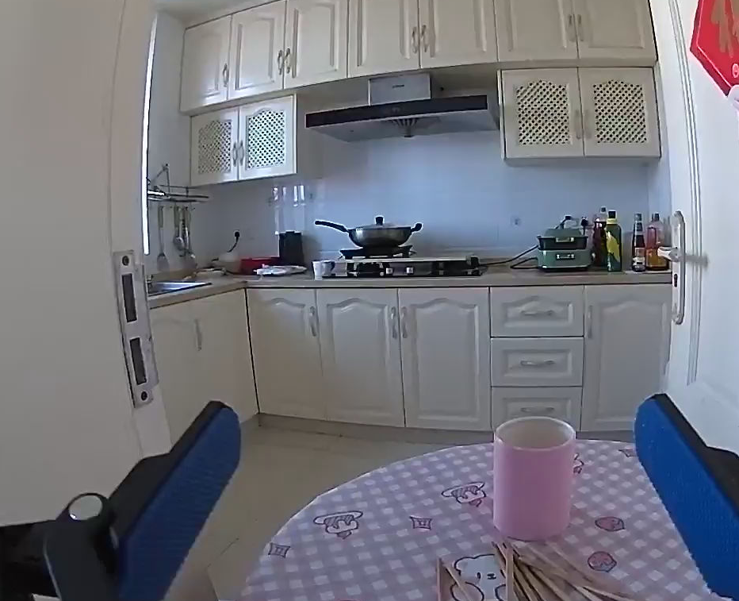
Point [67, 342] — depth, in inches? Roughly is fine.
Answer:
13 in
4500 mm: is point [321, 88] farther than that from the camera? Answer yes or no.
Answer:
no
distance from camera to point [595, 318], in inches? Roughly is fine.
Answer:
74 in
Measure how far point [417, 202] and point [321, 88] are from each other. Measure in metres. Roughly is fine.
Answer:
0.80 m
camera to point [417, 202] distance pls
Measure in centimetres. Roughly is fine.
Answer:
262 cm
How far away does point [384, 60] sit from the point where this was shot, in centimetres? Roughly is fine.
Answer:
218 cm
